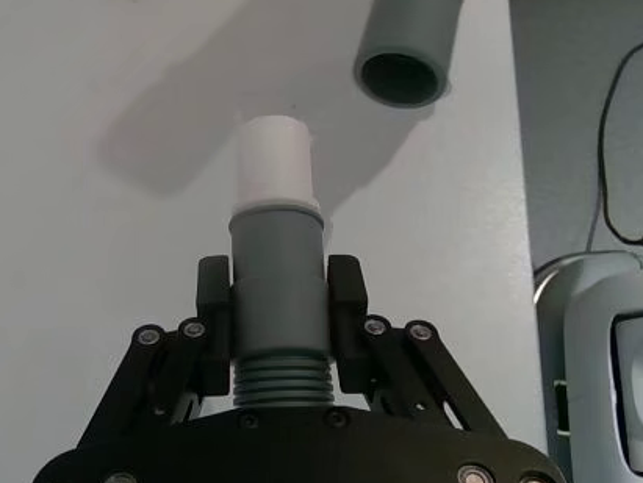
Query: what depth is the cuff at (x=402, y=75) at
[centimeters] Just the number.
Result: 19.2
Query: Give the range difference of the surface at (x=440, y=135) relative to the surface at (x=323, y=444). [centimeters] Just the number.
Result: 22.1
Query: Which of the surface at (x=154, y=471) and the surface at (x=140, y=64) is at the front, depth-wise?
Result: surface at (x=154, y=471)
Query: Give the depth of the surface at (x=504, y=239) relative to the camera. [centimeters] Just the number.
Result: 30.9
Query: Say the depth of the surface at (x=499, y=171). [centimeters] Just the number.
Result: 32.7
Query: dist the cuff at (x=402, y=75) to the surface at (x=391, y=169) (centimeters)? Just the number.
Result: 13.2
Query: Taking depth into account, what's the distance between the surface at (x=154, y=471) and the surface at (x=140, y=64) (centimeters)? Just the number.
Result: 29.6
